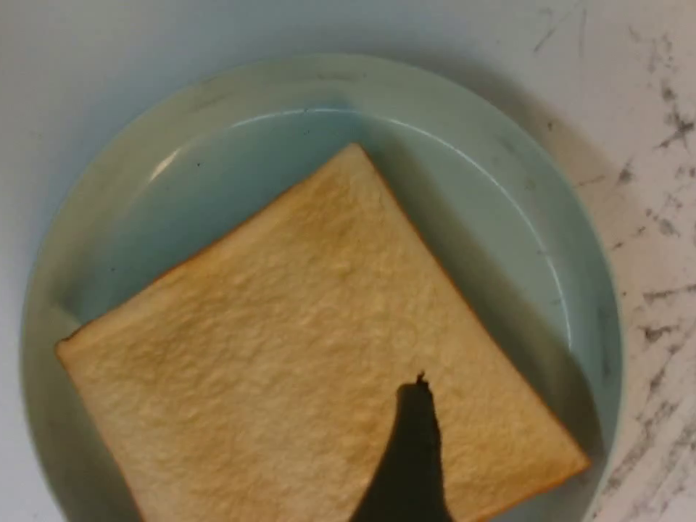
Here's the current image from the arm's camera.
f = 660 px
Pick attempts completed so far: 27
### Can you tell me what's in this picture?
A square slice of toasted bread sits on a pale green-blue plate on a light, dark-flecked surface, with a dark gripper tip reaching in from the bottom edge.

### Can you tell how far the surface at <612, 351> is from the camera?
Close to 0.189 meters.

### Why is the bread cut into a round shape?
It isn't round; it's square.

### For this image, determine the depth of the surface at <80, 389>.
The camera is 0.207 meters from the surface at <80, 389>.

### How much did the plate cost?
I can't tell the plate's price from a photo.

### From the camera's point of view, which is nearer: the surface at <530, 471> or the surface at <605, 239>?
Pretty sure it's the surface at <530, 471>.

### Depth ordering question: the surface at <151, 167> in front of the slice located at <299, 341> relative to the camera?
no

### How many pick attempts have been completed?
27 pick attempts have been completed so far.

